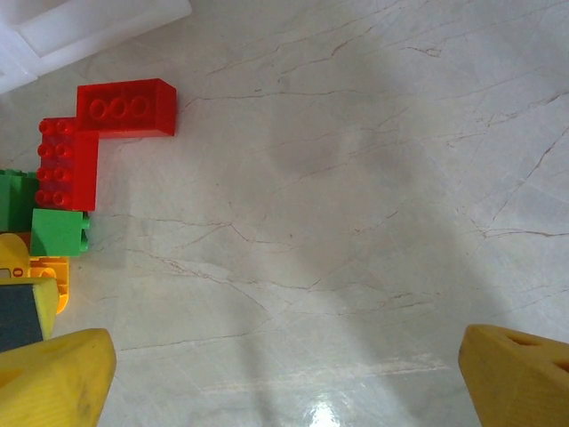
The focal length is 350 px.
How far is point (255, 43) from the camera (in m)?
0.217
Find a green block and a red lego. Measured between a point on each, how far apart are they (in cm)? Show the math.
Green block: pixel (58, 230), depth ≈ 23.3 cm
Red lego: pixel (137, 108), depth ≈ 21.9 cm
Difference in the image plane ≈ 9.8 cm
Depth difference = 23.3 - 21.9 = 1.4 cm
Distance = √(difference in the image plane² + depth difference²) = √(9.8² + 1.4²) = 9.9 cm
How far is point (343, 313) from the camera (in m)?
0.201
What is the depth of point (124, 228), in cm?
24.4
